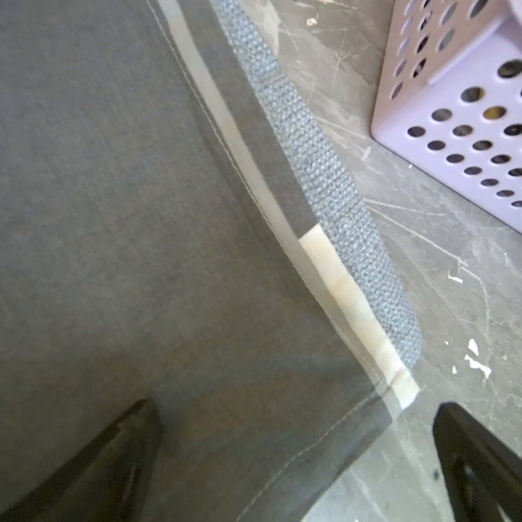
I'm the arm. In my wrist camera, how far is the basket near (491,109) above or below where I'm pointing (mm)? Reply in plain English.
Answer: In the wrist view, the vertical jog that puts the tool tip in line with the basket near (491,109) is 83 millimeters up.
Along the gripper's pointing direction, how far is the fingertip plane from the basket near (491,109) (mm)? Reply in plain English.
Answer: In the gripper's forward direction, the gap from the tips to the basket near (491,109) measures 78 millimeters.
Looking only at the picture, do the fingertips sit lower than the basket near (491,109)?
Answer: Yes.
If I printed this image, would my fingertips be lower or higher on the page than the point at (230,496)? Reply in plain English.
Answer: The fingertips are higher in the image.
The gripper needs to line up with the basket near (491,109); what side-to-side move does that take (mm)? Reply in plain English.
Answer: For the fingers to line up with the basket near (491,109), the hand should shift 87 millimeters to the right.
